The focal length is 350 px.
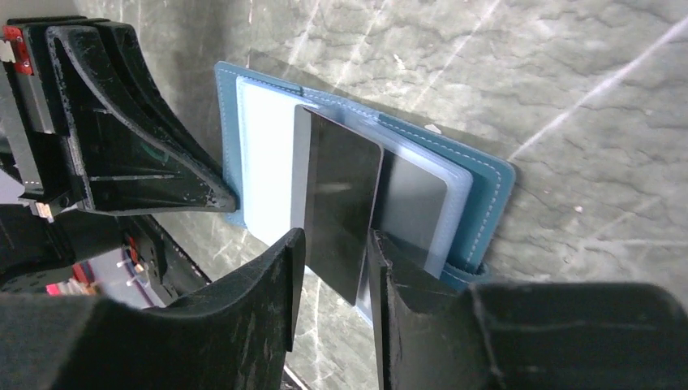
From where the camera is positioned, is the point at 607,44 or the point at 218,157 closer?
the point at 607,44

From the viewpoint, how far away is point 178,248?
0.366m

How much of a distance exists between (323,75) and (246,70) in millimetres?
42

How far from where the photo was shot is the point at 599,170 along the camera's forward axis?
0.340ft

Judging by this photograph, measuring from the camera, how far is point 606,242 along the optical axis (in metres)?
0.108

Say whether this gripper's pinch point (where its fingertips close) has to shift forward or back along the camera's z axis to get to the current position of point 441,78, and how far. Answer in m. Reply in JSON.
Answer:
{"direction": "back", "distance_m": 0.023}

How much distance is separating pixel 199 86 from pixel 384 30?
154 mm

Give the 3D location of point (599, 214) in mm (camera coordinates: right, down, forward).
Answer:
(77, 6, 107)

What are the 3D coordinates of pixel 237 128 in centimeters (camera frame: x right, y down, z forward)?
(-6.3, -3.6, 19.7)

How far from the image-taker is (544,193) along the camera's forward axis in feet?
0.380

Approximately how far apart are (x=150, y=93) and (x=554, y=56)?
0.208 meters

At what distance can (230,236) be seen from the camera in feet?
0.907

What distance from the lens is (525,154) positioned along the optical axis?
0.380ft

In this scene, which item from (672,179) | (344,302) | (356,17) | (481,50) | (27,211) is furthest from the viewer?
(27,211)

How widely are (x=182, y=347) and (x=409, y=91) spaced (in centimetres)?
11.7

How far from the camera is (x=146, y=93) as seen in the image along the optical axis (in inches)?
8.03

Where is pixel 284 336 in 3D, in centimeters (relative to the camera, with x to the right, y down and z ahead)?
(-1.9, 4.2, 10.3)

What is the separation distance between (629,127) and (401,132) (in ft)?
0.235

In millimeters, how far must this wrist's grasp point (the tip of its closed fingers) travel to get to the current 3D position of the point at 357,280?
31

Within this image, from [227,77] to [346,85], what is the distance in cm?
7.0

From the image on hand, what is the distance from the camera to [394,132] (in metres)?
0.138

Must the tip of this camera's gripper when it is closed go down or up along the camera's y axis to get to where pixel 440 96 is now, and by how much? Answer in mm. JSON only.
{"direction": "up", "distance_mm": 54}

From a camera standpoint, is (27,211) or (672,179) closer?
(672,179)

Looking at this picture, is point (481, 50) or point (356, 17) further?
point (356, 17)

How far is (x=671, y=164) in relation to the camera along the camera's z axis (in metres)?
0.093

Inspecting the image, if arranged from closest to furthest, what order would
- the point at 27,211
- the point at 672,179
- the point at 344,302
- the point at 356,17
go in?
the point at 672,179, the point at 356,17, the point at 344,302, the point at 27,211

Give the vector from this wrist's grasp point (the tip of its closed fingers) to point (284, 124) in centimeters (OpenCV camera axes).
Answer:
(-2.6, -5.2, 2.1)
